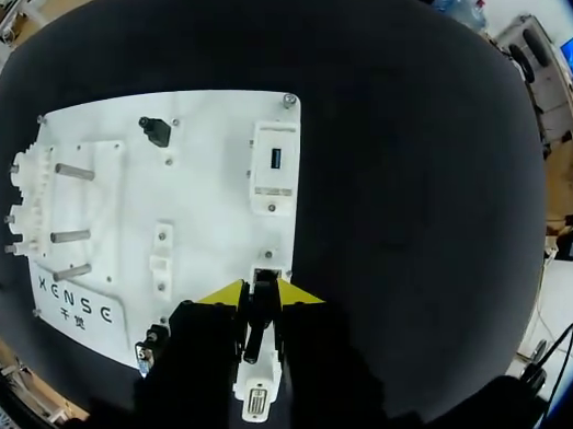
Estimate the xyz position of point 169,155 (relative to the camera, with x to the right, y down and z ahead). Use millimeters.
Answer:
(-85, -42, 149)

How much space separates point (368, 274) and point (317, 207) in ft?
0.214

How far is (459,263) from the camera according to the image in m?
0.172

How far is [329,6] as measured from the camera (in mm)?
162

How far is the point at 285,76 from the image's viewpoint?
15.9 cm

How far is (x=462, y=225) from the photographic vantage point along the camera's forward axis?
17.2cm

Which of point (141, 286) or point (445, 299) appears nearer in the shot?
point (141, 286)

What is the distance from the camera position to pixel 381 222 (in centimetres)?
16.5

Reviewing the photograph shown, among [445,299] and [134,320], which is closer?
[134,320]

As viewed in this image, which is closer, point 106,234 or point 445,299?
point 106,234

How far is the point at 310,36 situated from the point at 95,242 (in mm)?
258

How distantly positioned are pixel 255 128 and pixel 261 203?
4.6cm

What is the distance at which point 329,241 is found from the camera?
0.162 meters

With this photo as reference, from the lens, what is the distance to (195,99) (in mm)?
150

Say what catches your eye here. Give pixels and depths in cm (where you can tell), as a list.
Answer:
- black knob (157, 132): 11.8 cm
- small dark socket (266, 273): 14.2 cm
- blue-port module (274, 158): 13.4 cm
- thin dark Ethernet plug (258, 328)

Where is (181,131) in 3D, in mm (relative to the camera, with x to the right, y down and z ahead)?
(-77, -60, 150)

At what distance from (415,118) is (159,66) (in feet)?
0.760

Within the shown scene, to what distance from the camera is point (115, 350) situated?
0.477 ft
